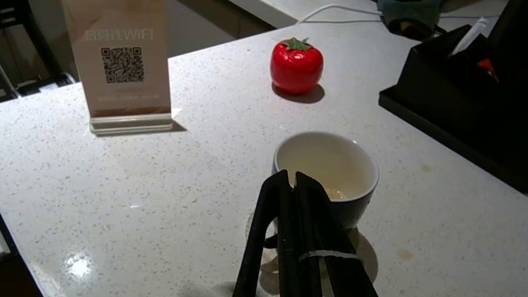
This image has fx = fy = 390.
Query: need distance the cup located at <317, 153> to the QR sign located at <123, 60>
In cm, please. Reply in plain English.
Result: Straight-line distance, the cup located at <317, 153> to the QR sign located at <123, 60>: 25.3 centimetres.
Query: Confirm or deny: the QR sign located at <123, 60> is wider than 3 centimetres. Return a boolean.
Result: True
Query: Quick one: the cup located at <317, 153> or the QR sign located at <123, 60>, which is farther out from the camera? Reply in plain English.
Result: Looking at the QR sign located at <123, 60> and the cup located at <317, 153>, the one further back is the QR sign.
